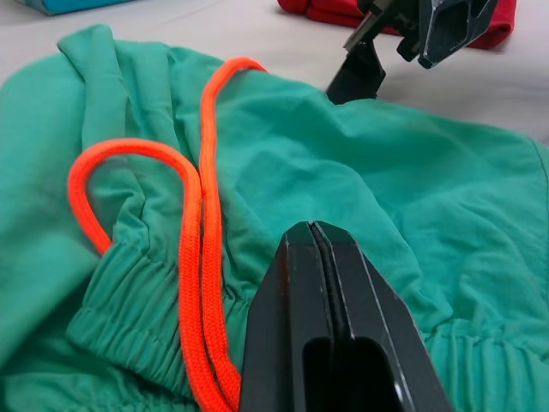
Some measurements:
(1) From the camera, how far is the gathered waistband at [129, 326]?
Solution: About 3 inches.
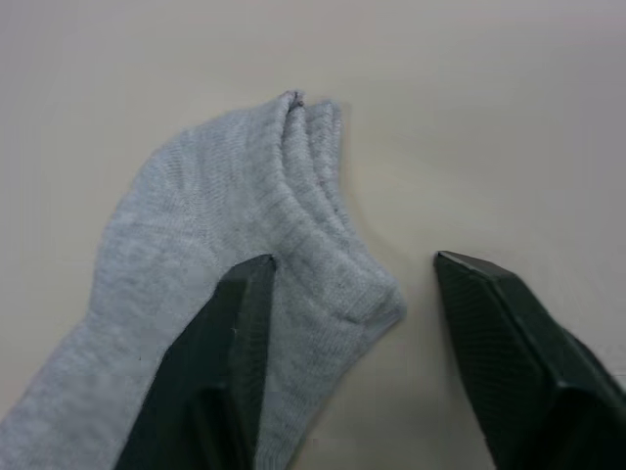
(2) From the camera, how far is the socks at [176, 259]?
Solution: About 4 inches.
